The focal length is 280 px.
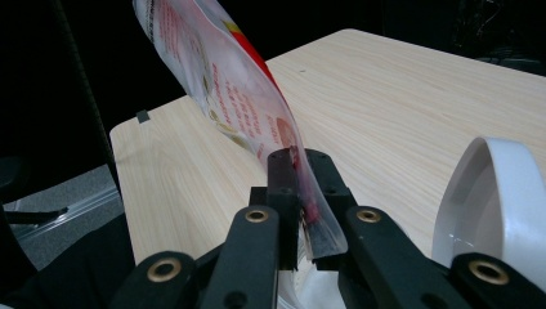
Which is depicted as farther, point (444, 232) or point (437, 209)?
point (437, 209)

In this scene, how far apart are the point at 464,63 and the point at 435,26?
1.067 meters

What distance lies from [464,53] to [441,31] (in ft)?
0.850

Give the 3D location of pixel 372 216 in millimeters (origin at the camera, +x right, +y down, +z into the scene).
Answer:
(27, 16, 73)

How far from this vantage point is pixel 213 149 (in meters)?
0.419

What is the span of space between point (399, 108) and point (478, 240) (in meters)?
0.312

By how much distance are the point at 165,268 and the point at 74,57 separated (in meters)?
0.349

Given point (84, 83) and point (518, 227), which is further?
point (84, 83)

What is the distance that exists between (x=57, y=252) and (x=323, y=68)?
1.249 m

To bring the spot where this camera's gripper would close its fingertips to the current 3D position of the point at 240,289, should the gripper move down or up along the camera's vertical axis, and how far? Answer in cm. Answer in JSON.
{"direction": "down", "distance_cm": 1.7}

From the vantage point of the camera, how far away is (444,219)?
5.70 inches

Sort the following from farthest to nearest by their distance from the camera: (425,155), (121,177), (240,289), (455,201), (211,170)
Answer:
(121,177), (211,170), (425,155), (455,201), (240,289)

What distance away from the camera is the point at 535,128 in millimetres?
334

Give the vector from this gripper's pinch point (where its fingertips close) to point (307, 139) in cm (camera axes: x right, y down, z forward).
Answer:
(4.1, -3.0, 28.3)

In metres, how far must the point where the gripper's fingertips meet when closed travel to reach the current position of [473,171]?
0.084

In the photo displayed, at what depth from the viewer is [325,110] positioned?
44.1cm

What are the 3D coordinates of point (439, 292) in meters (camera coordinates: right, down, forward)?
(0.030, 0.025, 0.050)

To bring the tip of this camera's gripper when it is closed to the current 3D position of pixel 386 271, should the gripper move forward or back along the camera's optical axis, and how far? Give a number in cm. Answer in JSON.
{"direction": "back", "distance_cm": 5.7}

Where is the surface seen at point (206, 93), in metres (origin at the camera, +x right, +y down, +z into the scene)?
(-0.037, -0.035, 0.160)

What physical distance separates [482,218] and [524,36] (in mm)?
1932

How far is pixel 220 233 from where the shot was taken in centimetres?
30.5

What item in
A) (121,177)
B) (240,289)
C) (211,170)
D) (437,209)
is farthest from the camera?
(121,177)

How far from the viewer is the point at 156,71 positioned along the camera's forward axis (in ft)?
3.616

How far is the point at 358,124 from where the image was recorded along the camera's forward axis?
0.400m

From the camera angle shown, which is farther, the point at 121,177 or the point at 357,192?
the point at 121,177

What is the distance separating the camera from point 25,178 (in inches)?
14.83

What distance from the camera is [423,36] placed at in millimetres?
1383
